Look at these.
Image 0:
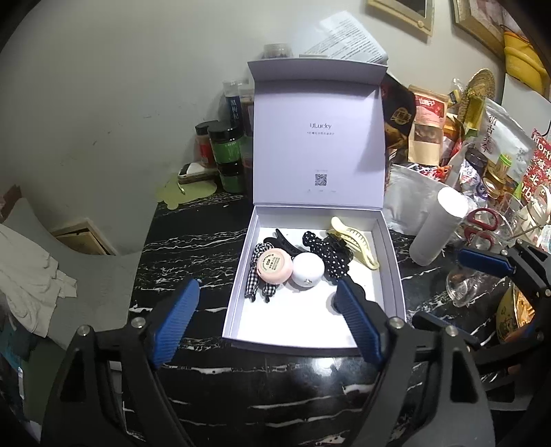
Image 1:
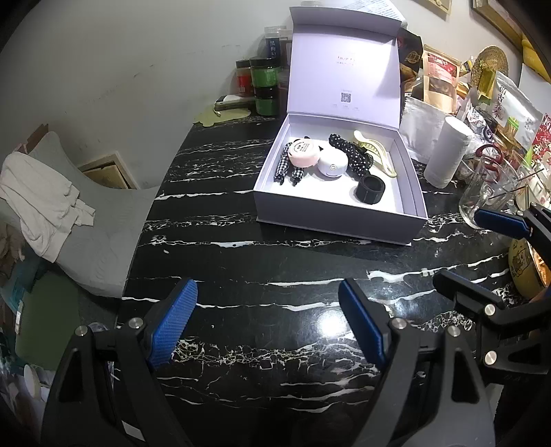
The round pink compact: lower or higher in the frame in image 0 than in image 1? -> Lower.
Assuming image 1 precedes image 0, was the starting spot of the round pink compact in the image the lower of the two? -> No.
